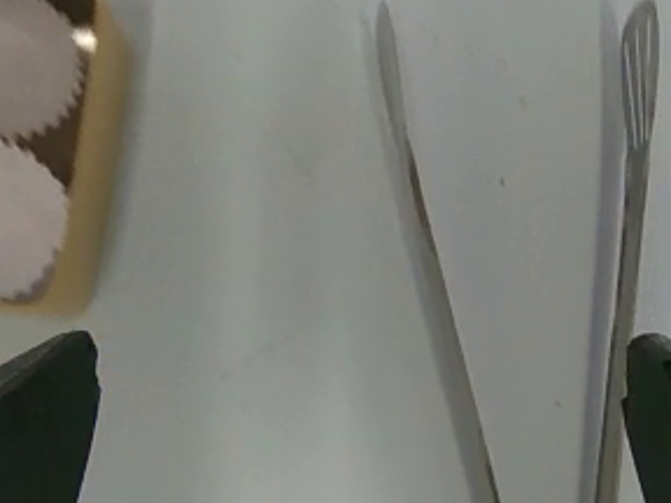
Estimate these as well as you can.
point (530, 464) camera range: 34 cm
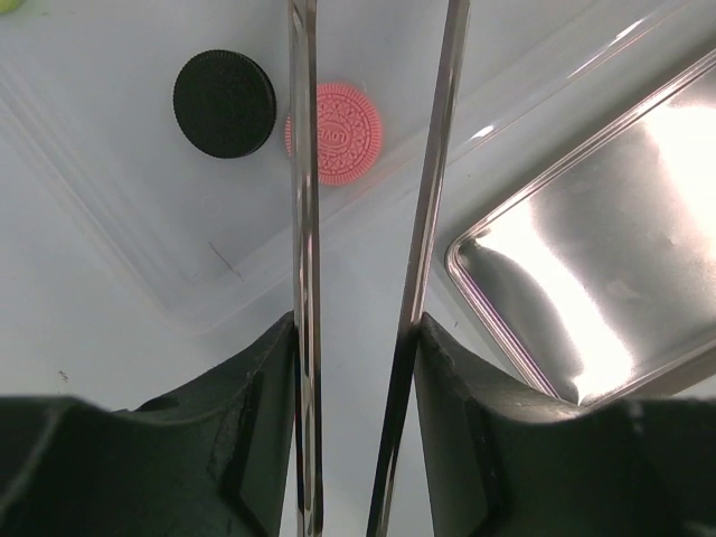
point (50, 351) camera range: 26 cm
